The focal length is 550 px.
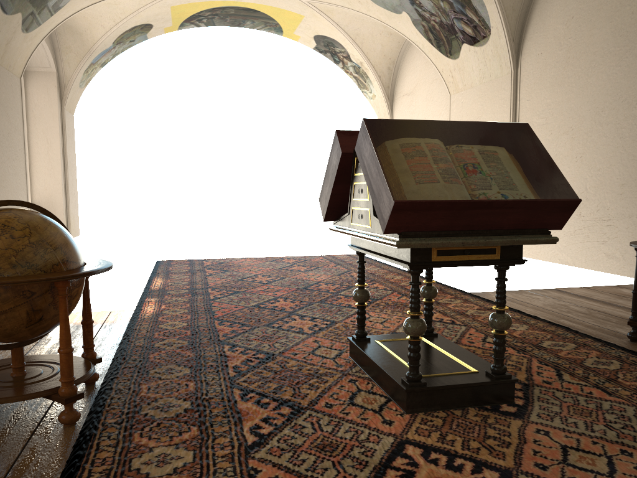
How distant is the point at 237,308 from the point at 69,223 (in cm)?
1322

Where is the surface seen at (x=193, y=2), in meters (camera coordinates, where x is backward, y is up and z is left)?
(-17.10, 7.68, 3.87)

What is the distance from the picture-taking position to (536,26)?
38.8 ft

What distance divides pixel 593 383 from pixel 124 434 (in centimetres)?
338

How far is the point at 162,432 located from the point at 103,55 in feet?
58.2

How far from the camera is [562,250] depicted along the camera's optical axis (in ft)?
36.8

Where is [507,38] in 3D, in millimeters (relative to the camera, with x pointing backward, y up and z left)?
(-12249, 4687, -4207)

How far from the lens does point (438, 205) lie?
3.25m

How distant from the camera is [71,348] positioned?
138 inches

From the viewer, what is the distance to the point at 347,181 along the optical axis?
447cm

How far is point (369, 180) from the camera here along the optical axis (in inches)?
141

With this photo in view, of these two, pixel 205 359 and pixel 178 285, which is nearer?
pixel 205 359

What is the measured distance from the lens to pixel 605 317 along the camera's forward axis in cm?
649

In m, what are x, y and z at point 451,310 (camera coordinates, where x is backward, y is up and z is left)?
(-6.78, -0.75, -1.64)

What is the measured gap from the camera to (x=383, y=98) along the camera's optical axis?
19936mm

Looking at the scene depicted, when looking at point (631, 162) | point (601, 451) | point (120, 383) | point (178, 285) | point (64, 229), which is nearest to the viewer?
point (601, 451)

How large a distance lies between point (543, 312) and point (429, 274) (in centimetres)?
268

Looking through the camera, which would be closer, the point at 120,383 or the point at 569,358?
the point at 120,383

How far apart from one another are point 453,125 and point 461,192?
0.70m

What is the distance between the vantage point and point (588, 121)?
10.4 meters

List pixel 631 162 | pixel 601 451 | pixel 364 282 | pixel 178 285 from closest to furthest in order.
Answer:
pixel 601 451 < pixel 364 282 < pixel 178 285 < pixel 631 162

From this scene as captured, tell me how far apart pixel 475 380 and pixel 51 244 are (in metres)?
2.95

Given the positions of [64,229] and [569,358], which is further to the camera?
[569,358]
